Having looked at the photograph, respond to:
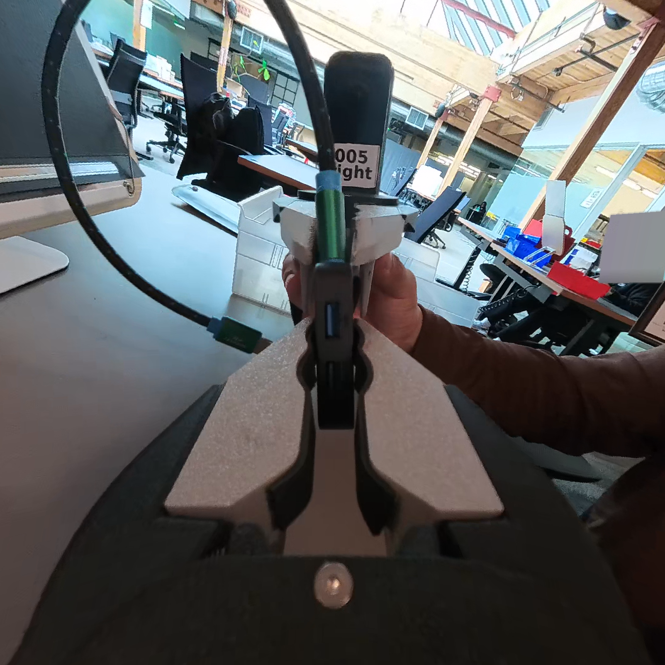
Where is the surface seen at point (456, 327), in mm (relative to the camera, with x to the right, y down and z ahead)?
(127, -3, 342)

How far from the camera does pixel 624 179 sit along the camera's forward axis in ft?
14.93

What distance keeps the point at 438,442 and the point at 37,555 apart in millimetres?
178

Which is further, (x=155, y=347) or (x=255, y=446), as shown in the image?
(x=155, y=347)

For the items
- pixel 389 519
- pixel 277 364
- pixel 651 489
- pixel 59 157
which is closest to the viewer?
pixel 389 519

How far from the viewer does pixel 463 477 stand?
0.07 meters

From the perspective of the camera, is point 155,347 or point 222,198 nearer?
point 155,347

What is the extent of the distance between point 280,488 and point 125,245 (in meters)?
0.44

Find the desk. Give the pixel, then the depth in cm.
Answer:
(68, 406), 20.3 cm

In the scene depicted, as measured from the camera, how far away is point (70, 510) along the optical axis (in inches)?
6.17

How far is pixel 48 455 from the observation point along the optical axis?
17.5 cm

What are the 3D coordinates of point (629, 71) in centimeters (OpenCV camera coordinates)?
(289.5, -251.5, 338.1)

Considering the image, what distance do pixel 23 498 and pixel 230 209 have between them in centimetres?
58.4

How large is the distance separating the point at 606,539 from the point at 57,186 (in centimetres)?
56.2

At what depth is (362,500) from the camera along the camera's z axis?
0.07 meters

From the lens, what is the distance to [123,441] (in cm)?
19.6

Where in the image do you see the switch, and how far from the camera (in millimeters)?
(334,367), 116 millimeters

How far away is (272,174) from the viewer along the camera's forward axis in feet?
5.49

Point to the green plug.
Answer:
(330, 229)

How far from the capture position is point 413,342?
1.033ft
